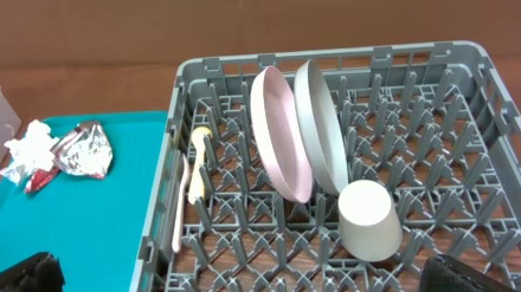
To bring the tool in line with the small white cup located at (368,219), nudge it right.
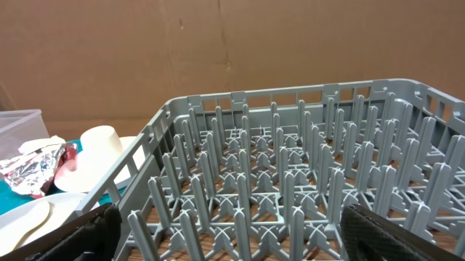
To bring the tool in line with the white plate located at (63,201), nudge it left.
